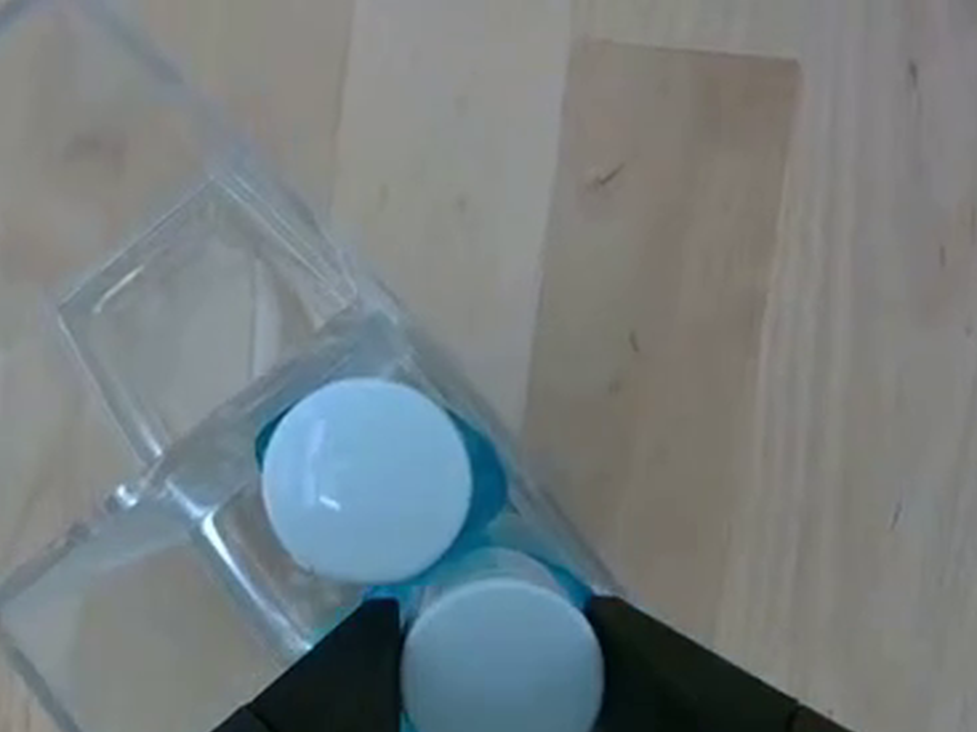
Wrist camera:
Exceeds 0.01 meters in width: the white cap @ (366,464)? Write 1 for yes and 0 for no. 1
